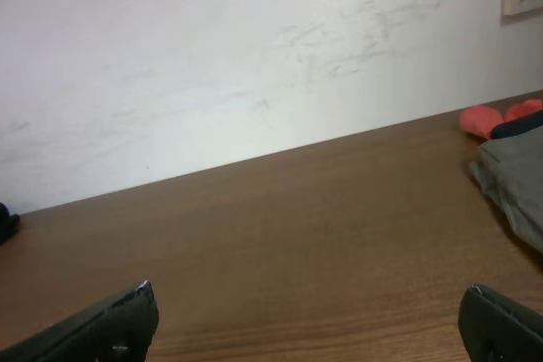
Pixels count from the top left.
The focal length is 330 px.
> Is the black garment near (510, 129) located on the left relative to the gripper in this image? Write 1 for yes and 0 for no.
0
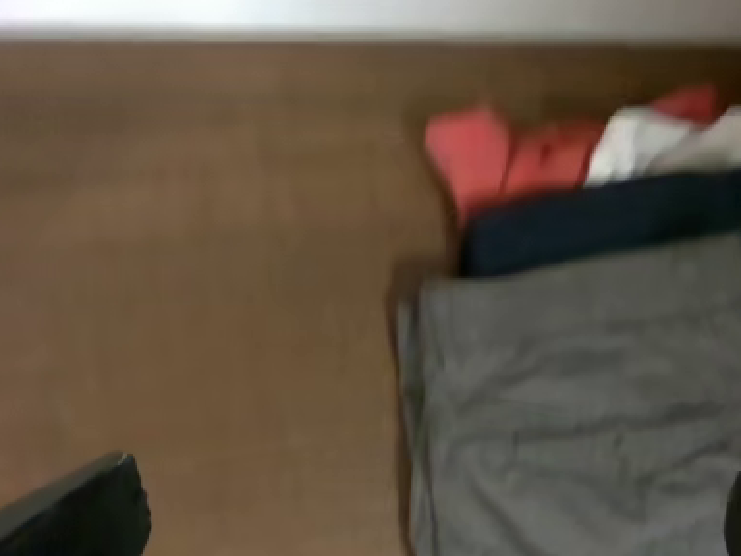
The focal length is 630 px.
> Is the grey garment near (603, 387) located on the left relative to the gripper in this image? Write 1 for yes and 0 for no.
0
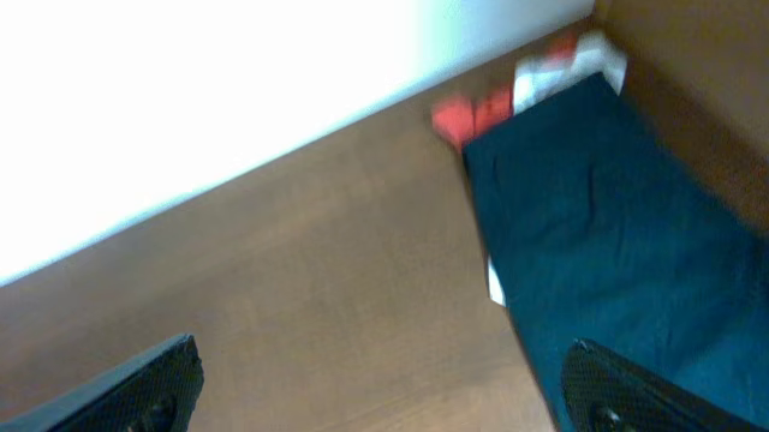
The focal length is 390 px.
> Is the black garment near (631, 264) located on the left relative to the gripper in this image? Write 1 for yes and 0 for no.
0
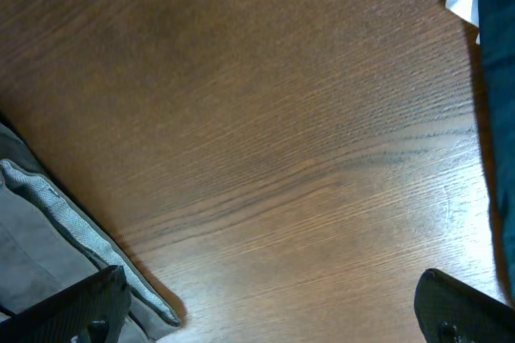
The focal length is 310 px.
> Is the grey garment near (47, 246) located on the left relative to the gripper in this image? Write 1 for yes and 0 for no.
1
